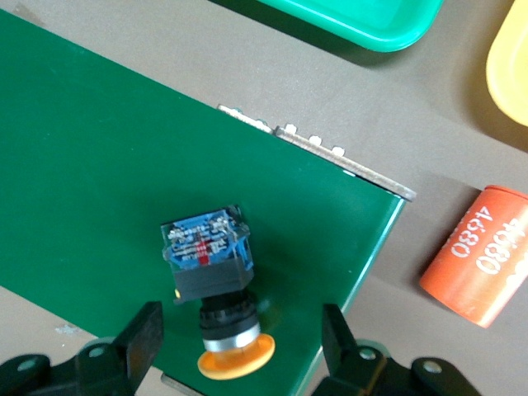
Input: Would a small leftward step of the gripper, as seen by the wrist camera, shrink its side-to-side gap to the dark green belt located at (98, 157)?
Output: yes
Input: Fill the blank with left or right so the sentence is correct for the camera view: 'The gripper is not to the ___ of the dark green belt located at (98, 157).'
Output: left
